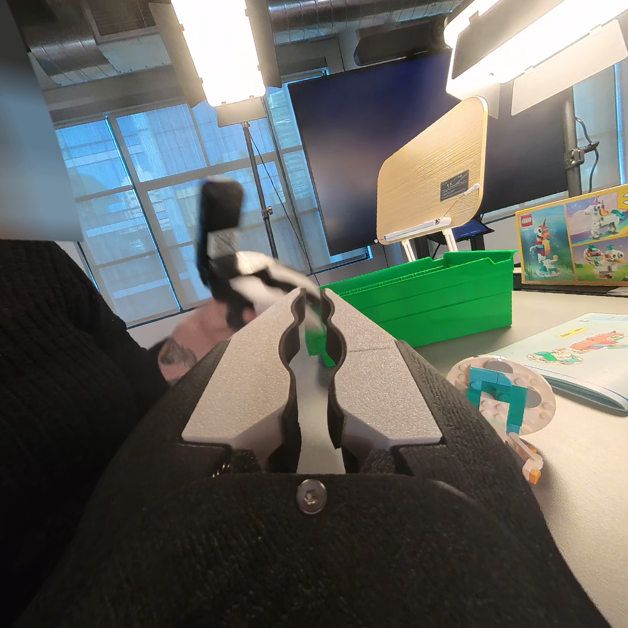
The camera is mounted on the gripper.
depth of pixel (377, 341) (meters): 0.10
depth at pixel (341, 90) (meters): 1.48
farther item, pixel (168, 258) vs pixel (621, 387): pixel (168, 258)
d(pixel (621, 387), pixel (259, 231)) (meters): 2.98
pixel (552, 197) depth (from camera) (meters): 3.23
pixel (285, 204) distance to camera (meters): 2.92
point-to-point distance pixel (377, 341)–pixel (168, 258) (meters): 3.20
